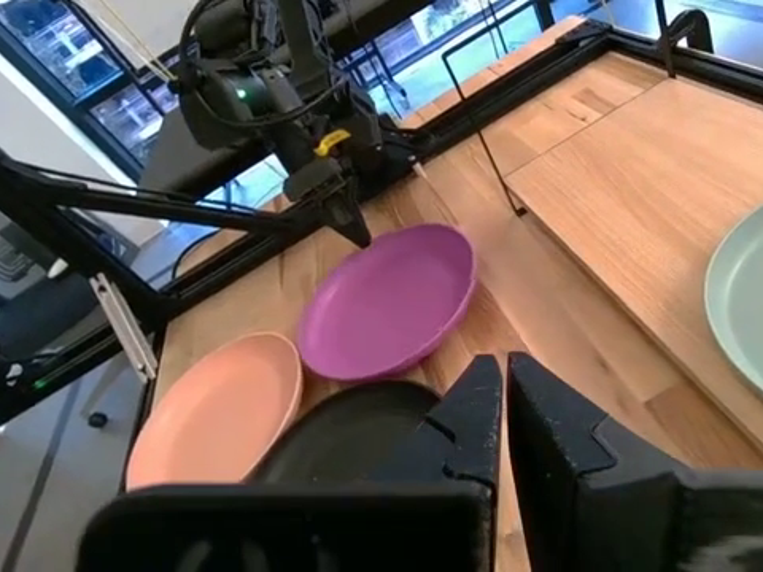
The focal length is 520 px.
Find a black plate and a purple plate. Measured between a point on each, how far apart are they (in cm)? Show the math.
Black plate: at (334, 445), depth ≈ 42.0 cm
Purple plate: at (390, 301), depth ≈ 53.5 cm
Gap in the image plane ≈ 11.9 cm
Depth gap = 53.5 - 42.0 = 11.5 cm
Distance = √(gap in the image plane² + depth gap²) = √(11.9² + 11.5²) = 16.5 cm
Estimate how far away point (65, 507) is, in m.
1.885
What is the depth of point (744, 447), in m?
0.301
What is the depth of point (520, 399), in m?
0.084
